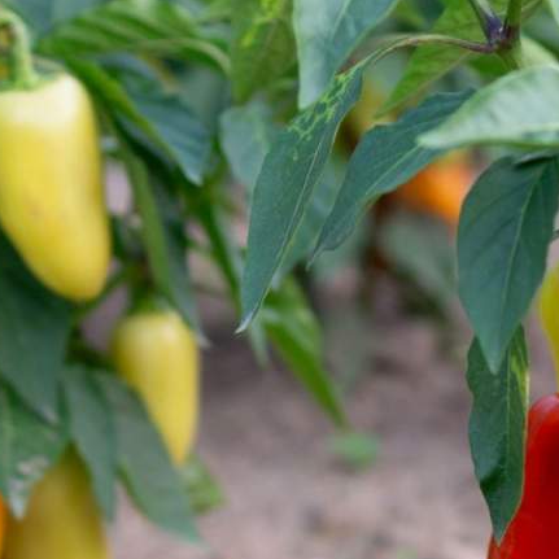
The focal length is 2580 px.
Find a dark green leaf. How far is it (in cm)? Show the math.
Pixel: (505, 249)
Edges: (485, 365), (523, 162)
Span in the image = √((523 − 485)² + (365 − 162)²) = 207 px
Real span ≈ 5.3 cm
Distance = focal length × real span ÷ span in the image = 2580 × 5.3 ÷ 207 = 66.1 cm
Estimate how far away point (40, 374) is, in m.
0.956
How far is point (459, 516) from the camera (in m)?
1.419
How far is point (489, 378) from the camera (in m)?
0.718
